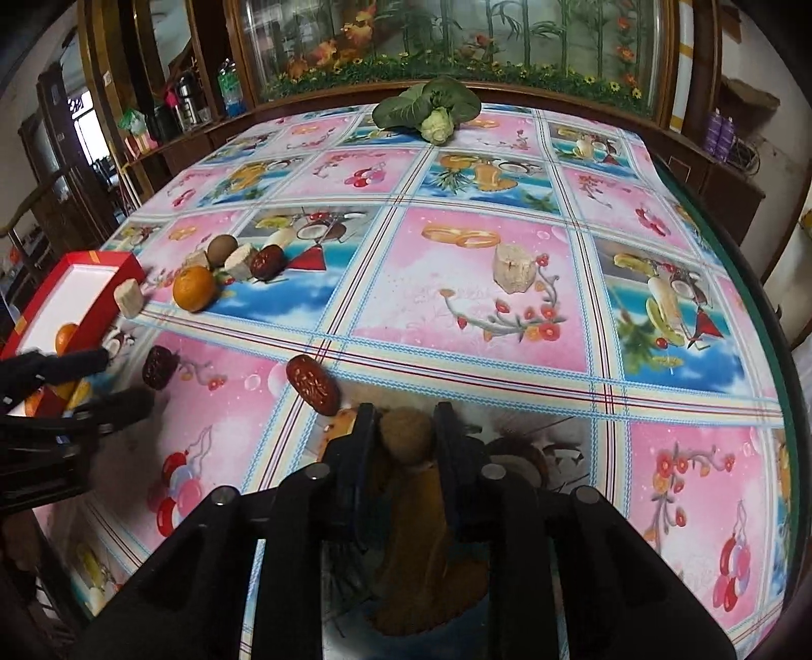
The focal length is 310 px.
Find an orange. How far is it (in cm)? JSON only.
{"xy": [196, 287], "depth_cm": 17.0}
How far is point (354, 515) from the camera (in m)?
0.065
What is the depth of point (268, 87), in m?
1.009
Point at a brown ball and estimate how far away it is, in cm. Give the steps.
Position in the image: (407, 436)
Edge pixels: (406, 407), (406, 465)
Size in the image = 465 − 407 = 58 px
Actual size ≈ 2.2 cm
Depth = focal length × actual size / size in the image = 310 × 2.2 / 58 = 11.8 cm
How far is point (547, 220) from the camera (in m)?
0.213
